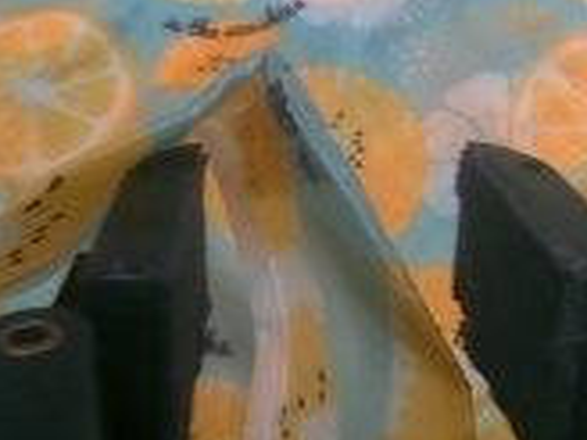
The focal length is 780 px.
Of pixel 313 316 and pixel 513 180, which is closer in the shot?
pixel 513 180

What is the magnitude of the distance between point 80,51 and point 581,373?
14.5 centimetres

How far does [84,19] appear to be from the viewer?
0.619 feet

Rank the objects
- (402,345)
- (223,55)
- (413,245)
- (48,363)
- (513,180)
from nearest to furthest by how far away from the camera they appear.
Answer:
(48,363) → (513,180) → (402,345) → (413,245) → (223,55)

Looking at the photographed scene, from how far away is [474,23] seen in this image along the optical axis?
177 millimetres

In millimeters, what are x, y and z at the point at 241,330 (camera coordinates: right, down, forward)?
(-10, 21, 150)

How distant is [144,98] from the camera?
178mm

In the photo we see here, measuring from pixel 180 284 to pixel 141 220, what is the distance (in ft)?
0.04

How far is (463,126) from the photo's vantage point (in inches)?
6.63

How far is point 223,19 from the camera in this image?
0.606 ft

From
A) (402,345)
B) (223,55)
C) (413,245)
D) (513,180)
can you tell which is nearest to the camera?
(513,180)

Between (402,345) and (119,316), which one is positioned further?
(402,345)

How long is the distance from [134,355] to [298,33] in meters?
0.12

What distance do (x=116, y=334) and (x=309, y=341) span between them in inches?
2.72

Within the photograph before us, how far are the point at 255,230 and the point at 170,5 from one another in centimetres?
7.4

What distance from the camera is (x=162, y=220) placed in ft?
0.28

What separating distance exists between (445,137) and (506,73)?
0.069 feet

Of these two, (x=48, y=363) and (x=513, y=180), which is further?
(x=513, y=180)

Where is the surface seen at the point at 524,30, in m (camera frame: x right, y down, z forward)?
(0.052, -0.043, 0.175)

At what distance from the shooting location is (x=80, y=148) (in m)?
0.17

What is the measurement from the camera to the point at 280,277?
146 millimetres

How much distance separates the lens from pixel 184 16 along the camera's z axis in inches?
7.32

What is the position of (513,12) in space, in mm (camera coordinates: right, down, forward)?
(50, -48, 177)
